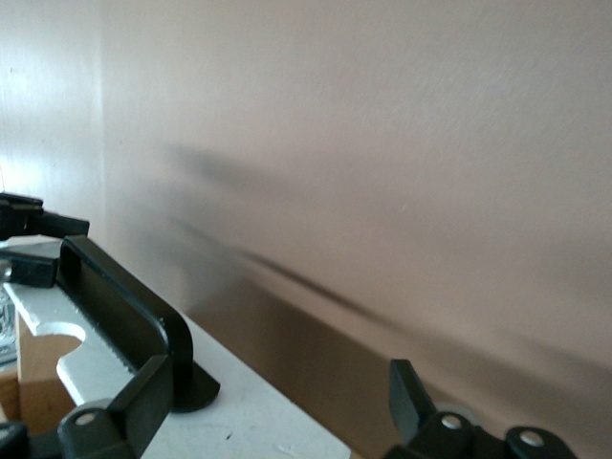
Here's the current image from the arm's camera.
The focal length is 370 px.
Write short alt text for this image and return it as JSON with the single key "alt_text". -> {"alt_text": "Black handle on a pale board next to a plain surface with soft shadows"}
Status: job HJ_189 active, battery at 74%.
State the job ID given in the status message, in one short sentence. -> The job ID is HJ_189.
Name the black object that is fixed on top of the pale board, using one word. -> Handle
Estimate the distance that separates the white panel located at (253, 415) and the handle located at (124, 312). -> roughly 12.2 centimetres
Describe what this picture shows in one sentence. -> A black handle is mounted on a pale board beside a plain, shadowed wall-like surface, with black gripper parts visible along the lower and left edges.
